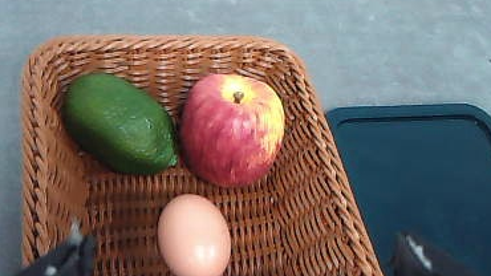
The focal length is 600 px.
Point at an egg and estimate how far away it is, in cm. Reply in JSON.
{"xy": [194, 239], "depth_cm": 35.7}
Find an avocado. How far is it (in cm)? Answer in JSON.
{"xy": [121, 125], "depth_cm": 38.4}
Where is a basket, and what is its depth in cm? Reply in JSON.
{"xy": [47, 174], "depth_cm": 35.0}
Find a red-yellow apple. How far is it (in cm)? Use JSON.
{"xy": [231, 129], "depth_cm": 37.8}
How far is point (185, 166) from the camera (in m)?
0.431
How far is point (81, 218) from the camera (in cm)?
38.5
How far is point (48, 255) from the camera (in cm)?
11.5
